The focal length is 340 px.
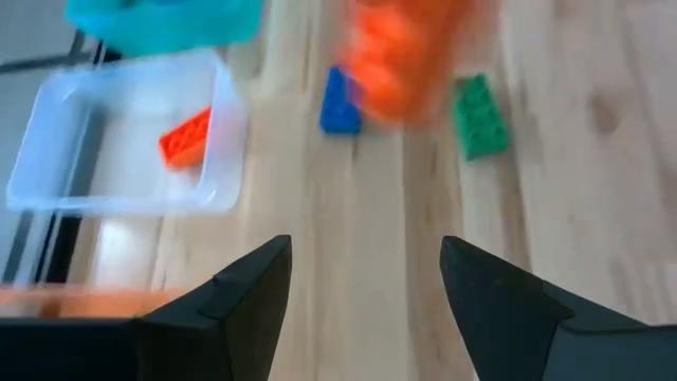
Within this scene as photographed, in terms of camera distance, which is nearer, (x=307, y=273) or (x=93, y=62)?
(x=307, y=273)

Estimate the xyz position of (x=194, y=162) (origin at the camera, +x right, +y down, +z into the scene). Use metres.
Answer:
(-0.137, -0.029, 0.318)

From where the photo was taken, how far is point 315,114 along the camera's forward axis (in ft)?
1.018

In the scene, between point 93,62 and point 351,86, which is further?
point 93,62

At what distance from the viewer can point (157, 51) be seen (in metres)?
0.369

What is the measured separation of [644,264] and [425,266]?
14.1 cm

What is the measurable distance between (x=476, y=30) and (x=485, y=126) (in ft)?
0.341

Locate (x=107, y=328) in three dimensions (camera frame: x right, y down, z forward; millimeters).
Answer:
(-24, 14, 35)

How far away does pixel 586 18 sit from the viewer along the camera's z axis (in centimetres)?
27.9

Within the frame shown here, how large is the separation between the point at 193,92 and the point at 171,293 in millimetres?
189

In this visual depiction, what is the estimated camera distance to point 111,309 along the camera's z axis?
29.7cm

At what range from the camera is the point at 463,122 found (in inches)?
10.12

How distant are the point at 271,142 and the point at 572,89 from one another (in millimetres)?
251

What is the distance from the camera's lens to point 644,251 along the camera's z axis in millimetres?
225

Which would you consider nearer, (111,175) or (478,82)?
(478,82)

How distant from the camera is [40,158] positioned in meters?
0.303

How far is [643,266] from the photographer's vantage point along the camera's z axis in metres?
0.223
